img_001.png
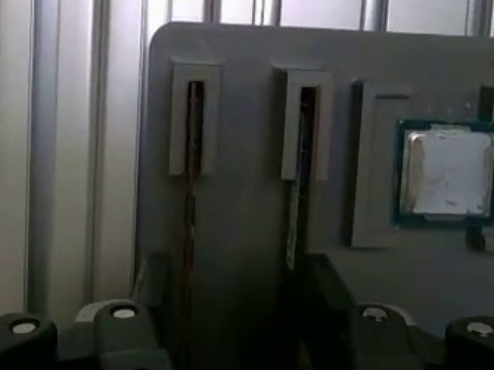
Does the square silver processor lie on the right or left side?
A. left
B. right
B.

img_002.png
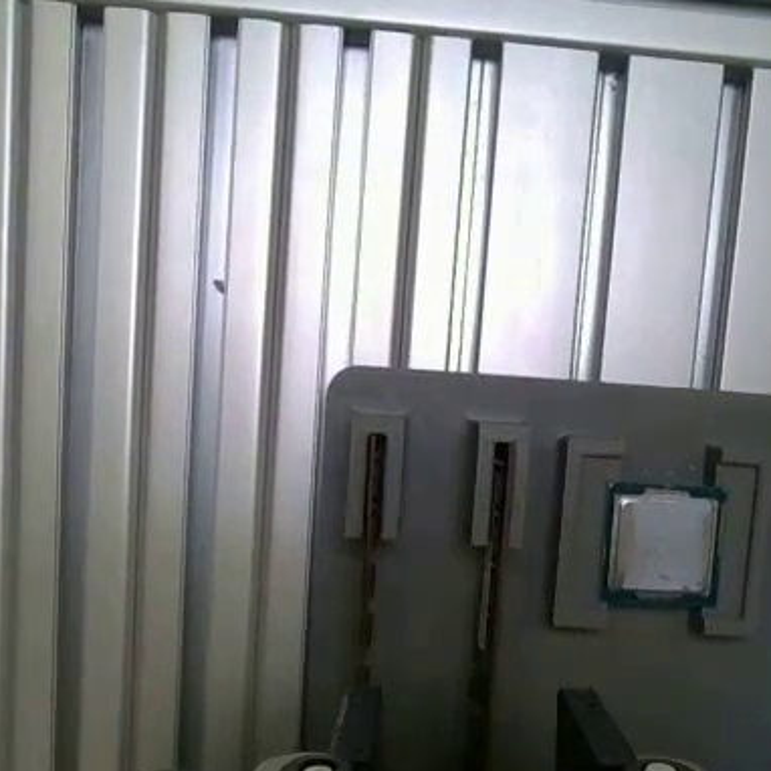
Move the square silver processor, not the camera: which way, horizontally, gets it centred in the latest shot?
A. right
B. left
B.

